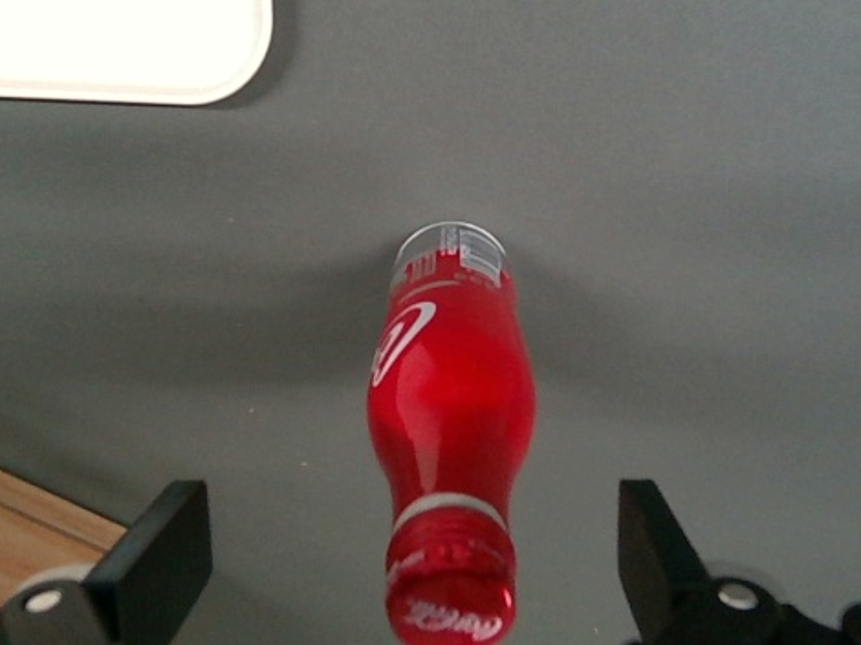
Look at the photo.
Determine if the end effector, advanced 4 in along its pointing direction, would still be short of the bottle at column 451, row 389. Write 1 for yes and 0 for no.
0

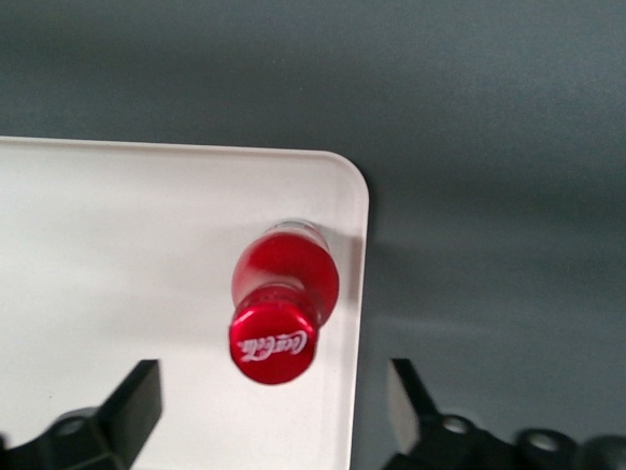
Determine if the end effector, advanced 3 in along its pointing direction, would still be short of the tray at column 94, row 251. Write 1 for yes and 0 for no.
1

